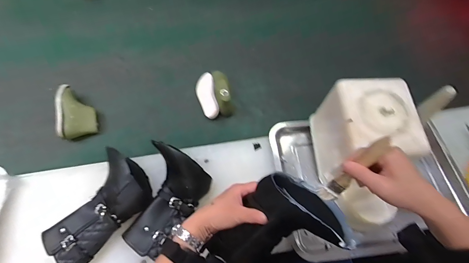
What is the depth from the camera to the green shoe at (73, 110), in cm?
66.2
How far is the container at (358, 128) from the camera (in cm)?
51.2
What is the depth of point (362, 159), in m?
0.35
